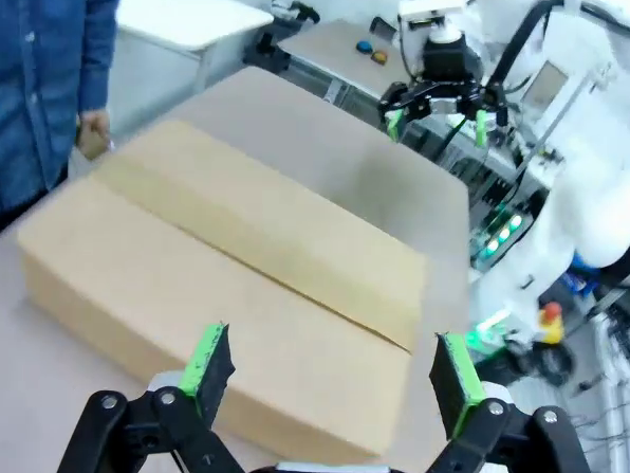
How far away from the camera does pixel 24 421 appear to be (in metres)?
0.230

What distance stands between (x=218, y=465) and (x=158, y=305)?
0.229 meters

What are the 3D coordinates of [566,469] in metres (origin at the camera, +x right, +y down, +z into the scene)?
(0.057, 0.052, 0.061)

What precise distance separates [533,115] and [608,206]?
1.326 m

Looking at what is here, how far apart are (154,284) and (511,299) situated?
1.816ft

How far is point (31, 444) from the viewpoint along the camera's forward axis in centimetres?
21.8

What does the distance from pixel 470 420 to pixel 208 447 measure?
0.214 feet

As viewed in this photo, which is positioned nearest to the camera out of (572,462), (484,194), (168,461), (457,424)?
(572,462)

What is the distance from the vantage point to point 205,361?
0.109 metres

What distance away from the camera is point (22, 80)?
0.363m

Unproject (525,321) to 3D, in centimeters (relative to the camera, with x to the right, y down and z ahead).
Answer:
(35.6, 13.9, 56.6)

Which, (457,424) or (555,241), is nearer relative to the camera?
(457,424)

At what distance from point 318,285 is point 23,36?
1.542ft

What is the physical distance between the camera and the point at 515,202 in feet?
4.422

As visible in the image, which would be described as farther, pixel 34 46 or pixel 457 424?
pixel 34 46

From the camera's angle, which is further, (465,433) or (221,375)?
(221,375)

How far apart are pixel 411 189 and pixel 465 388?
630 millimetres

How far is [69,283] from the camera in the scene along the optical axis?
0.261 m

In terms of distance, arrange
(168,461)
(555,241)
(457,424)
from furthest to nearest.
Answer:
(555,241), (168,461), (457,424)

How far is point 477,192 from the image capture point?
1325mm

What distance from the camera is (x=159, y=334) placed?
258 millimetres

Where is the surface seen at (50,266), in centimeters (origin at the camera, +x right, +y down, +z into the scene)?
(-21.9, 2.1, 26.2)

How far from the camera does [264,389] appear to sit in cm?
25.4
